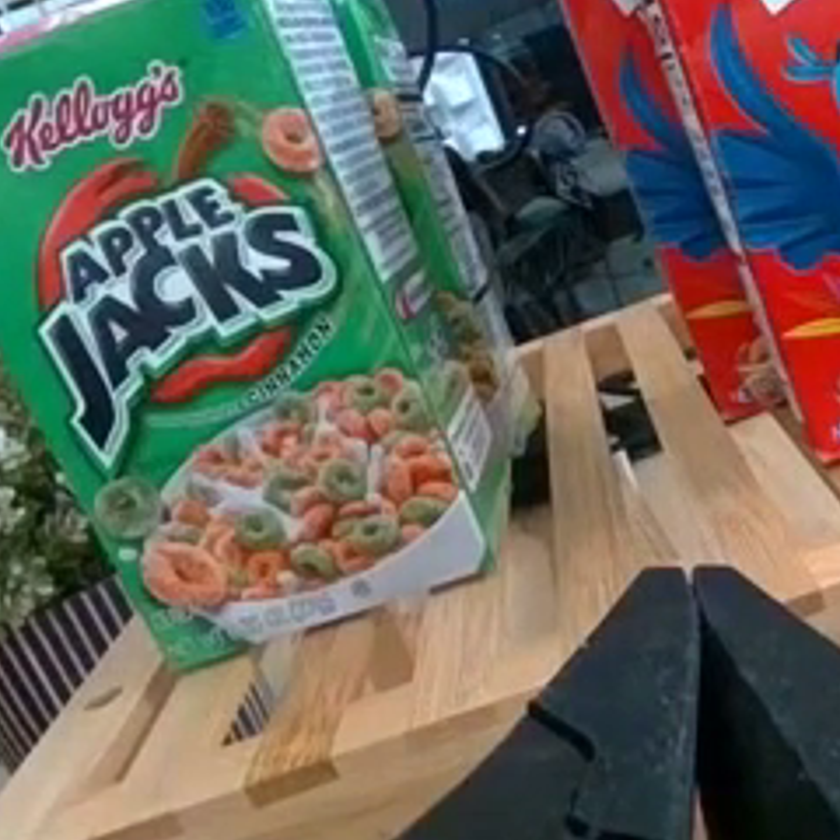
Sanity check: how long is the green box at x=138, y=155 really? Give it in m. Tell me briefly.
About 0.121 metres, I think.
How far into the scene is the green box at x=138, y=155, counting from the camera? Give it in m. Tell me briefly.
Estimated at 0.201 metres.
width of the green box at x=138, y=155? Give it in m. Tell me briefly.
Probably around 0.079 metres.
